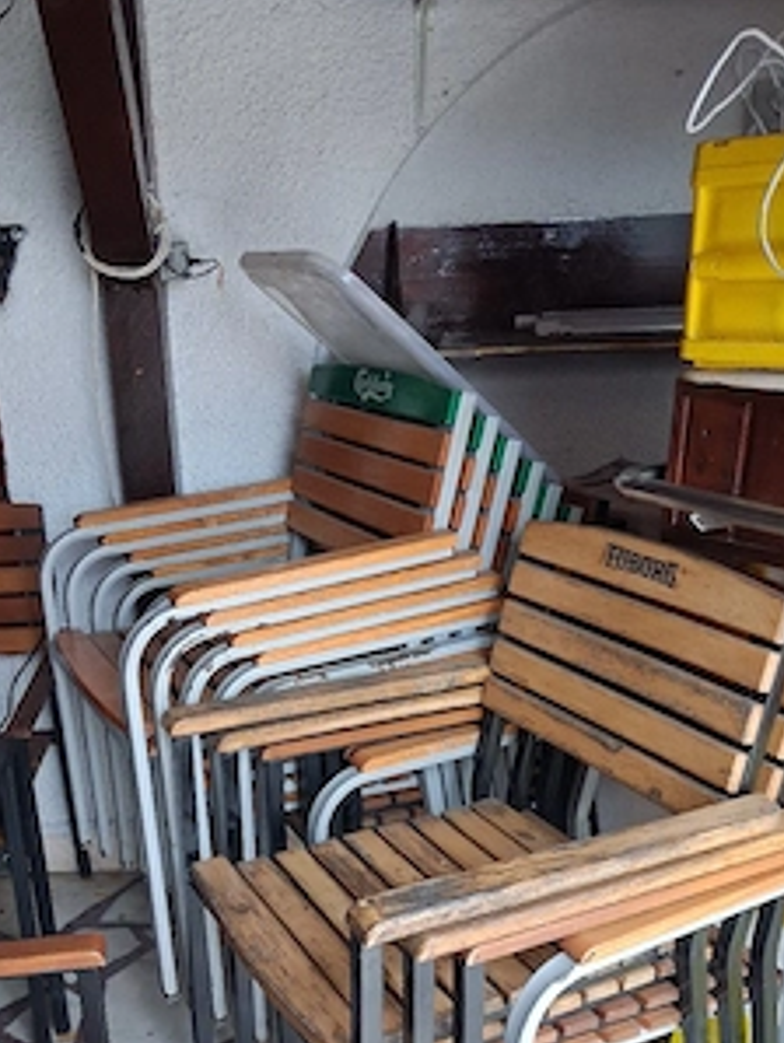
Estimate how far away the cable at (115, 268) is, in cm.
210.0
